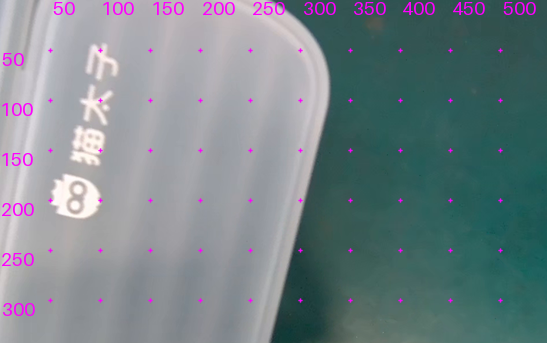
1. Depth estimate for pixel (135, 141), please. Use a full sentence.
The distance between the camera and pixel (135, 141) comes out to 9.8 centimetres.
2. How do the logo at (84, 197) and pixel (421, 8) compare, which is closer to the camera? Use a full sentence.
Looking at the logo at (84, 197) and pixel (421, 8), what sits nearer the lens is the logo at (84, 197).
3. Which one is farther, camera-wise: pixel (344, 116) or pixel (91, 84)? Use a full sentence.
Of pixel (344, 116) and pixel (91, 84), the more distant from the viewpoint is pixel (344, 116).
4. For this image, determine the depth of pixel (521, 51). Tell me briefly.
The camera is separated from pixel (521, 51) by 12.9 centimetres.
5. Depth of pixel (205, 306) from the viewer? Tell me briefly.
Pixel (205, 306) sits 10.6 centimetres from the camera.
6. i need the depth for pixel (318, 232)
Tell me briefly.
The camera depth at pixel (318, 232) is 11.4 centimetres.
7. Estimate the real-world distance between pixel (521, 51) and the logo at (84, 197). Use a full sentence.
The Euclidean distance from pixel (521, 51) to the logo at (84, 197) measures 13.3 centimetres.
